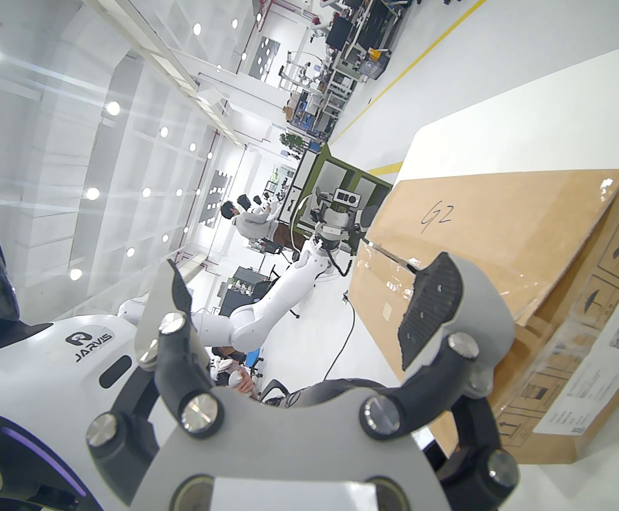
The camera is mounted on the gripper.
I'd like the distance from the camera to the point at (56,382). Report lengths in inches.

roughly 11.6 in

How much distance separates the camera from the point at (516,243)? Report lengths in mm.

roughly 182 mm

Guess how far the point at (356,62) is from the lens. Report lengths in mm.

roughly 4075 mm

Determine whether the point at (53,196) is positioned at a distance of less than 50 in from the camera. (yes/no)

no

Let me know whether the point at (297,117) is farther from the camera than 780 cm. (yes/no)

no

